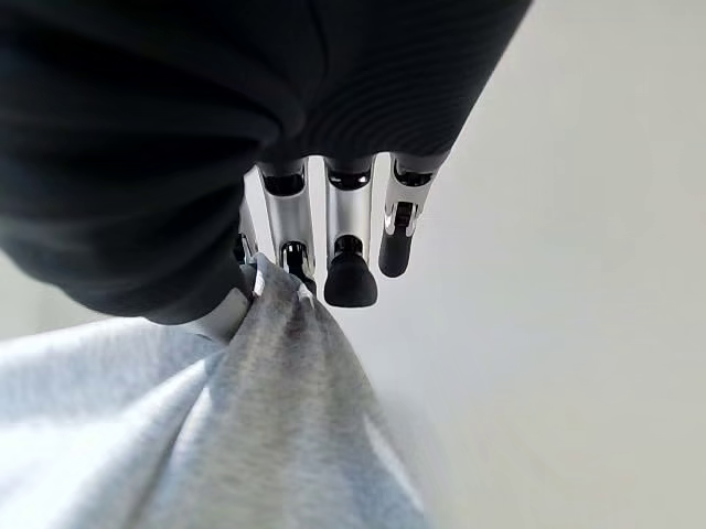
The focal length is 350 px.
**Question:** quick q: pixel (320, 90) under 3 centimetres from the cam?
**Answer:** Nope

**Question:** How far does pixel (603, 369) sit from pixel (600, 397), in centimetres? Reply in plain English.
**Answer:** Between pixel (600, 397) and pixel (603, 369), the distance is 3.1 centimetres.

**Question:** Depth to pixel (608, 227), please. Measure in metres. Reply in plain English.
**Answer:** Pixel (608, 227) is at a depth of 0.422 metres.

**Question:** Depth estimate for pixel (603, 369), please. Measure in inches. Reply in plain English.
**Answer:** The estimated depth of pixel (603, 369) from the camera is 15.7 inches.

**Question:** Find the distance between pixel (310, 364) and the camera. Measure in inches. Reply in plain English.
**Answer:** The camera sees pixel (310, 364) at a depth of 4.8 inches.

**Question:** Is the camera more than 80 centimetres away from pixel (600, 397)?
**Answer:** Nope

